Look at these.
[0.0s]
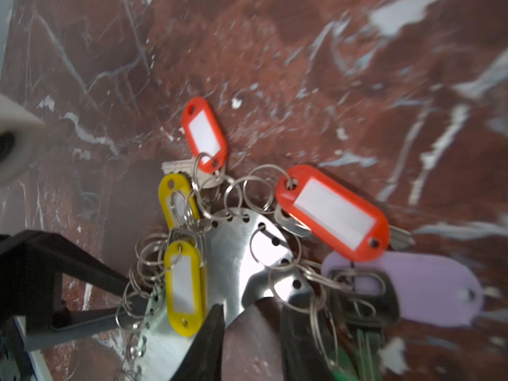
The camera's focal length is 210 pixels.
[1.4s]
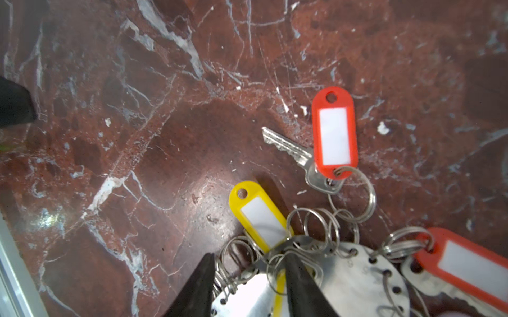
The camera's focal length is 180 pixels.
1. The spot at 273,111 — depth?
0.111 m
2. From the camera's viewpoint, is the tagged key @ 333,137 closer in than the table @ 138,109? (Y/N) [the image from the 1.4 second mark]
Y
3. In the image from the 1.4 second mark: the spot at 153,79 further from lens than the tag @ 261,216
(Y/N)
Y
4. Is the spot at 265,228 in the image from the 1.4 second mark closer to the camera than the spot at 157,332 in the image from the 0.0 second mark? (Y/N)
Y
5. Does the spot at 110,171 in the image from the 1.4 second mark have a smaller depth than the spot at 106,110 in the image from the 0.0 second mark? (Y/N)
Y
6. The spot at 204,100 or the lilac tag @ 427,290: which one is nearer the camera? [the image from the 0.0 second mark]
The lilac tag @ 427,290
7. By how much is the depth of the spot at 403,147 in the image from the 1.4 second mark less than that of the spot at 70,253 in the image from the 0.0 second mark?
0.034 m
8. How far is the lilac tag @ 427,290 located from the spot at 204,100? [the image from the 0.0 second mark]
0.136 m
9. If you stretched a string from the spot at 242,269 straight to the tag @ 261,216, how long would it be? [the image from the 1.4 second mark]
0.038 m
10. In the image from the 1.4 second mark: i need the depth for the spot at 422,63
0.093 m
